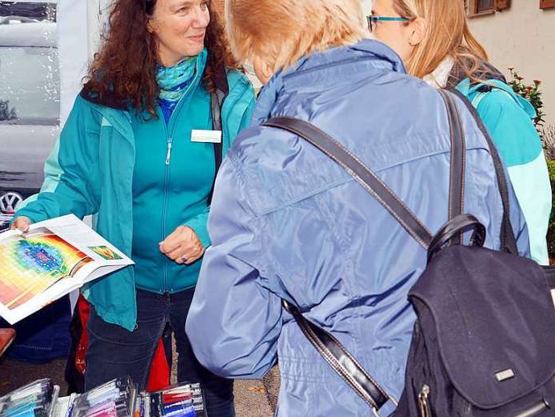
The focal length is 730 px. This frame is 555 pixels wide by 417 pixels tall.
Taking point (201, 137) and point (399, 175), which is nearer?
point (399, 175)

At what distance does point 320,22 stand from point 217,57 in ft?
3.77

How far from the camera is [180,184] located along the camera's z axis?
2.40 metres

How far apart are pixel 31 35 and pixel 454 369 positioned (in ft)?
12.1

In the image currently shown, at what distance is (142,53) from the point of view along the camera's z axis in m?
2.42

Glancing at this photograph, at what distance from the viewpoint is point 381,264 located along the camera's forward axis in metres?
1.30

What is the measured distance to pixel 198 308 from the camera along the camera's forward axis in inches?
56.0

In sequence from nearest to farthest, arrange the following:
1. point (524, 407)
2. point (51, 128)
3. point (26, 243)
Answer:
1. point (524, 407)
2. point (26, 243)
3. point (51, 128)

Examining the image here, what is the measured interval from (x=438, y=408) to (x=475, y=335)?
14 cm

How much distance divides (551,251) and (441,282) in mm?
6794

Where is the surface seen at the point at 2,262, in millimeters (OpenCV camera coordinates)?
(-783, 155, 2123)

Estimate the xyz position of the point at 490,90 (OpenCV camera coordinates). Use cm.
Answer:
(60, -33, 206)

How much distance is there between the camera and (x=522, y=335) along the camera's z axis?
1269mm

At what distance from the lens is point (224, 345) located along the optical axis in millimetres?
1398

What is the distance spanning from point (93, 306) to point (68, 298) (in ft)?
7.91

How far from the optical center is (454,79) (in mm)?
2131

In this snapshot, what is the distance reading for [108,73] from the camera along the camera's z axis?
241 centimetres

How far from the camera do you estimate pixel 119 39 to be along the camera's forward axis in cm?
244

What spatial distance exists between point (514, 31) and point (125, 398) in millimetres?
10661

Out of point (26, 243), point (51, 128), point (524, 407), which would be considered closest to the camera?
point (524, 407)

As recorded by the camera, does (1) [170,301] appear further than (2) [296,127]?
Yes

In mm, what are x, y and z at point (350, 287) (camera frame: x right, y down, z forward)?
(131, 141, 1302)

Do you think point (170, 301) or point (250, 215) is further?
point (170, 301)
